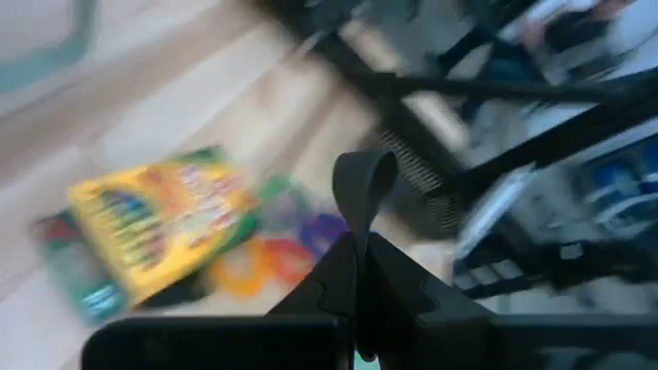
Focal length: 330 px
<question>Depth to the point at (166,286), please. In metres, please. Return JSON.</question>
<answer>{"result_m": 0.190}</answer>
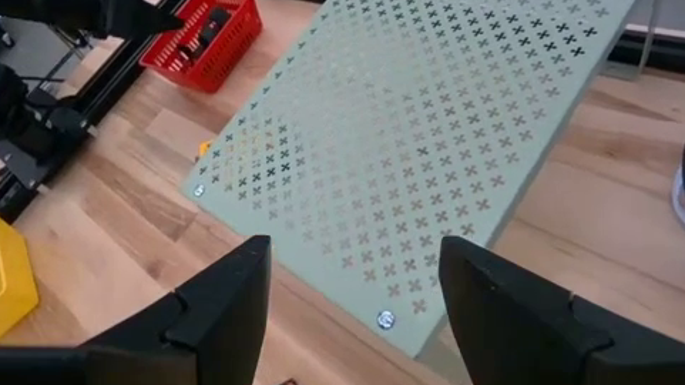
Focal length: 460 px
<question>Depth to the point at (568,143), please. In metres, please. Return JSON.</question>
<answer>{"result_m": 0.399}</answer>
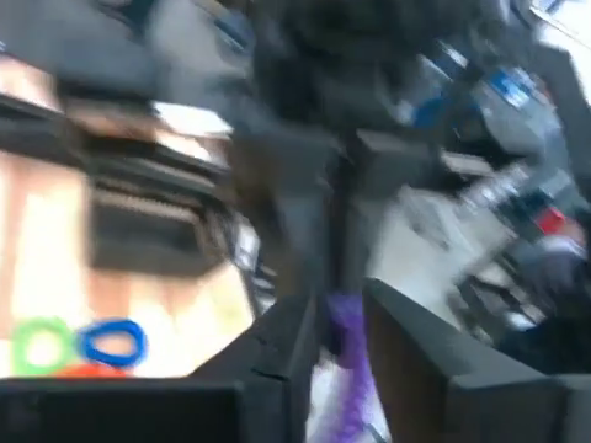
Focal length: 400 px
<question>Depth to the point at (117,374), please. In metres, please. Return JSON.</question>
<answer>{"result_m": 0.326}</answer>
